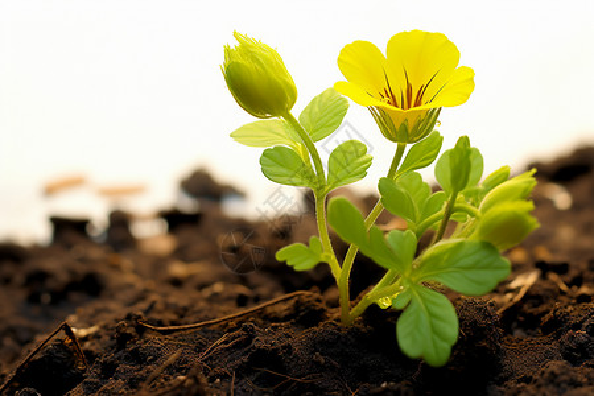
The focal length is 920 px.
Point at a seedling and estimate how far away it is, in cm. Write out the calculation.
Location: (401, 189)
Edge pixels: (238, 33), (473, 295)
Size in the image = sqrt((473 - 238)^2 + (295 - 33)^2) = 352 px
True size: about 8.9 cm
Distance = focal length * true size / size in the image = 920 * 8.9 / 352 = 23.3 cm
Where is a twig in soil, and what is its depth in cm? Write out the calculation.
Location: (225, 318)
Edge pixels: (140, 325), (310, 293)
Size in the image = sqrt((310 - 140)^2 + (325 - 293)^2) = 173 px
True size: about 4.9 cm
Distance = focal length * true size / size in the image = 920 * 4.9 / 173 = 26.1 cm
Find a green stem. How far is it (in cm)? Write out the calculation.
Location: (354, 248)
Edge pixels: (341, 320), (400, 143)
Size in the image = sqrt((400 - 341)^2 + (320 - 143)^2) = 187 px
True size: about 5.0 cm
Distance = focal length * true size / size in the image = 920 * 5.0 / 187 = 24.6 cm
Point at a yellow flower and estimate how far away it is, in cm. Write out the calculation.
Location: (405, 82)
Edge pixels: (337, 82), (473, 85)
Size in the image = sqrt((473 - 337)^2 + (85 - 82)^2) = 136 px
True size: about 3.5 cm
Distance = focal length * true size / size in the image = 920 * 3.5 / 136 = 23.7 cm
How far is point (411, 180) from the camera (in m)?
0.243
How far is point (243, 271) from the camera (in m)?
0.382
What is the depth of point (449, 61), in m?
0.237
